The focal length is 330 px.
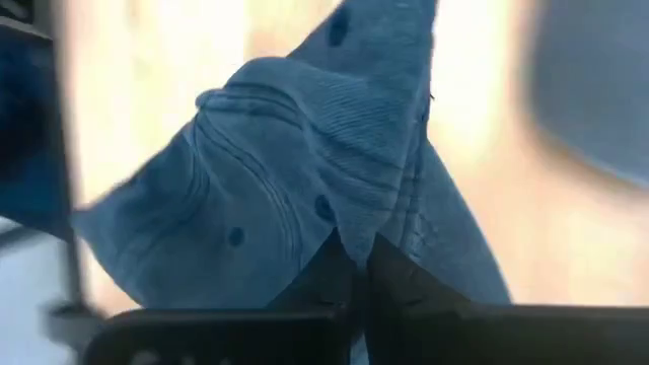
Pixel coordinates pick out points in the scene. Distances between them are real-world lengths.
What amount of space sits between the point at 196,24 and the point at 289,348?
0.799 feet

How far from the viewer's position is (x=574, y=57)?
155mm

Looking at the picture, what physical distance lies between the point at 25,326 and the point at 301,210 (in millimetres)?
331

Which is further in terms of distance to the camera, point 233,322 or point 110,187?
point 110,187

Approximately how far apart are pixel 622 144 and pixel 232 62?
8.70 inches

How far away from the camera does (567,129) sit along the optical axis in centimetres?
16.1

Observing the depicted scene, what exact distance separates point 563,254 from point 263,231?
0.596 feet

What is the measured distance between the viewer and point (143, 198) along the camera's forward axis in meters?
0.125

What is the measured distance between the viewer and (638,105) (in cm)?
14.4

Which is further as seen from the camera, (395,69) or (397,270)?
(395,69)

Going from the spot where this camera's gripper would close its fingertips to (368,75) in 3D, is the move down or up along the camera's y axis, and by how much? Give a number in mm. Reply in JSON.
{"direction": "up", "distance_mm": 54}

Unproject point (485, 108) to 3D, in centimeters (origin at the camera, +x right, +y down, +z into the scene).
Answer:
(9.6, -4.4, 19.3)

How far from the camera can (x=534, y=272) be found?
0.197m

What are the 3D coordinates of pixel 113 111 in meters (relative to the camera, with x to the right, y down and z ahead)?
(-0.158, -0.055, 0.246)

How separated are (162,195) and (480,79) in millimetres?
180

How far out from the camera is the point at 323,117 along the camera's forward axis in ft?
0.351

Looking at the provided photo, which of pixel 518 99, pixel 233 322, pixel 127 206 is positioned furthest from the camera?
pixel 518 99

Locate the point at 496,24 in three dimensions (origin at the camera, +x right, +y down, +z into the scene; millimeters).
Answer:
(100, -92, 187)

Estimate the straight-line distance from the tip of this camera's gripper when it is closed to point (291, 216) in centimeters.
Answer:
2.3

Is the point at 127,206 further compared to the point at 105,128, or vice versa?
the point at 105,128

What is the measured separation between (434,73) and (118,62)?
22.4 cm

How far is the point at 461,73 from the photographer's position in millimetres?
194

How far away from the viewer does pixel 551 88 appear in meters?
0.164

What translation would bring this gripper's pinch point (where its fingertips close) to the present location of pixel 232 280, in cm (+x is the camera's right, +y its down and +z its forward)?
(-4.3, 1.7, 1.1)

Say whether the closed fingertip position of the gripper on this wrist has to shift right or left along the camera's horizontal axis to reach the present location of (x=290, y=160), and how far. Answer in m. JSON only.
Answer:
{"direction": "left", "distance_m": 0.022}

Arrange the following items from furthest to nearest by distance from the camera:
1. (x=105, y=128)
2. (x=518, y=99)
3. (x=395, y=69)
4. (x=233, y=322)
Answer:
1. (x=105, y=128)
2. (x=518, y=99)
3. (x=395, y=69)
4. (x=233, y=322)

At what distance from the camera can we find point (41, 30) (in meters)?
0.245
